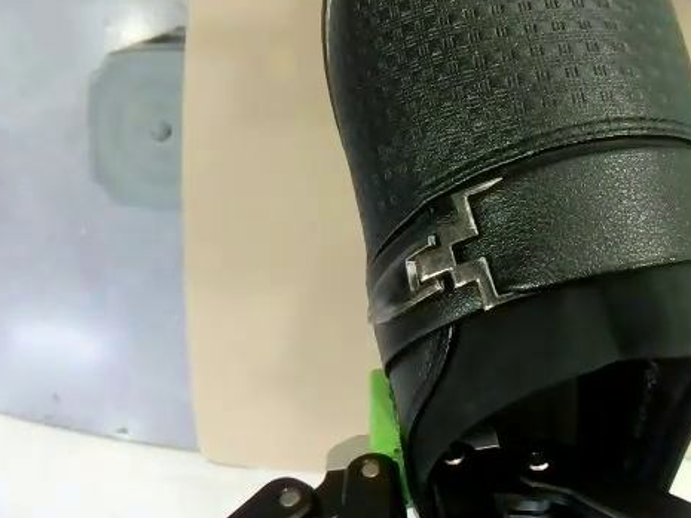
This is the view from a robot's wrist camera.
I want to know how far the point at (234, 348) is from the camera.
41.0 centimetres
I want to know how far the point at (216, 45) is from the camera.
32.4 centimetres
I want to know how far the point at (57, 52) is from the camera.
112.5 centimetres
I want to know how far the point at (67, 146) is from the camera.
121.3 centimetres
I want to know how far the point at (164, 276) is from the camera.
133.0 centimetres
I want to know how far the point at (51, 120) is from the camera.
118.9 centimetres
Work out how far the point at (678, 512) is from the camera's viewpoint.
7.5 centimetres
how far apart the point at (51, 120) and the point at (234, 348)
110.0 centimetres
